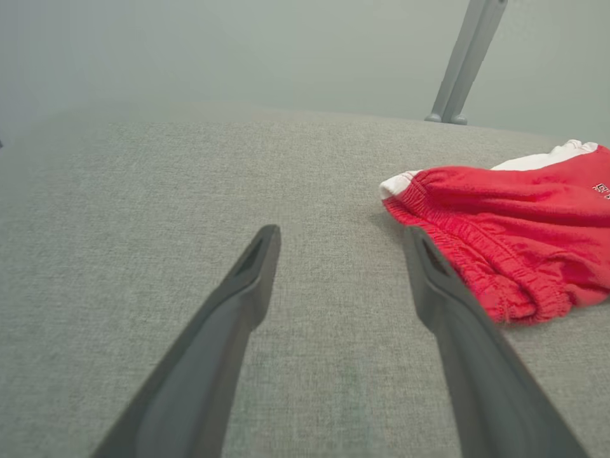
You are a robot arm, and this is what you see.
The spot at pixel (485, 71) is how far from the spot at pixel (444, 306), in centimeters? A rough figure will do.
About 71 centimeters, straight-line.
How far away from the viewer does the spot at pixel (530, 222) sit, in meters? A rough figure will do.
Maybe 0.19 meters.
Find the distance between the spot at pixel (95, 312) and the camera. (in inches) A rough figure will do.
Roughly 7 inches.
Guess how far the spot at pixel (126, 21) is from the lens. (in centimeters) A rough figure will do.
54 centimeters from the camera.
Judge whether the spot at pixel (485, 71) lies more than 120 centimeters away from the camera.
no
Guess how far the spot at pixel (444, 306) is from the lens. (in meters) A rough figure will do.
It's roughly 0.07 meters from the lens.
